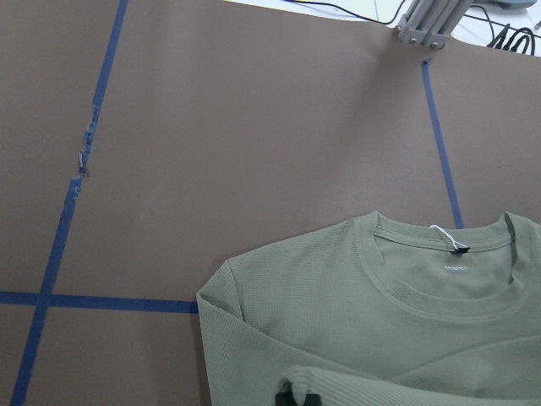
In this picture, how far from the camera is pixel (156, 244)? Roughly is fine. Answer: 36 centimeters.
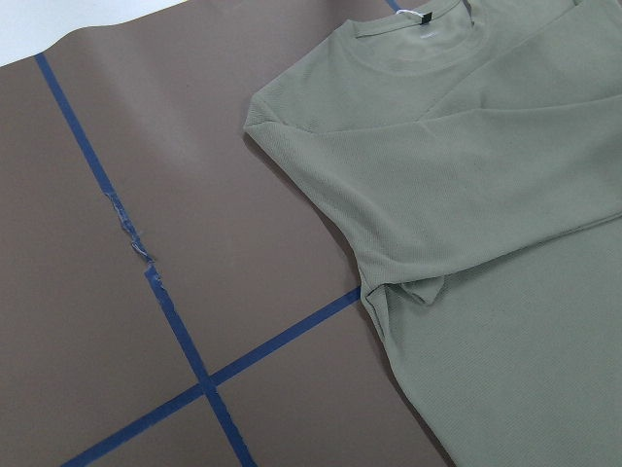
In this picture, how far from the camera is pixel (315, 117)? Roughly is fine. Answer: 48 centimeters.
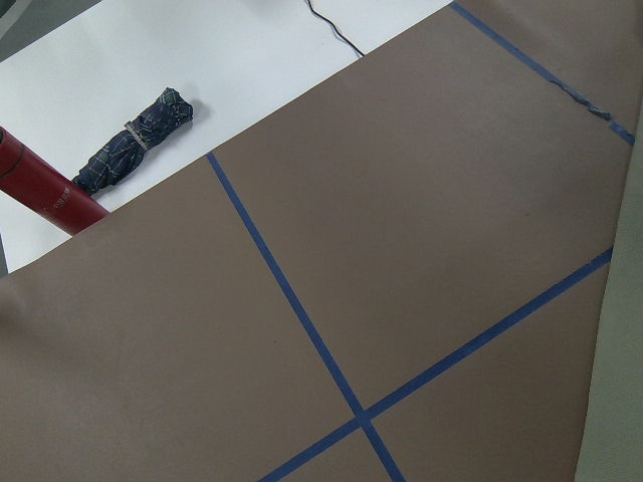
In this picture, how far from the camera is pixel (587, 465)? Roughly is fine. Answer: 39 centimeters.
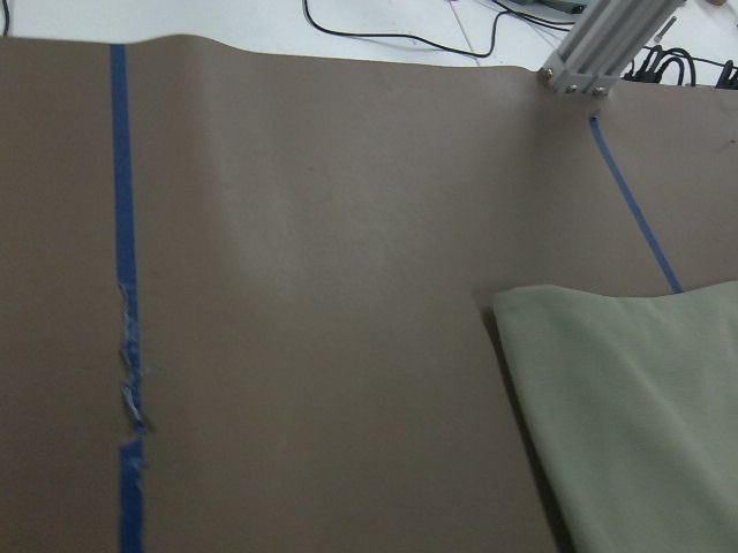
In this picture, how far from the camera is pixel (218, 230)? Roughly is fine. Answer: 33 centimeters.
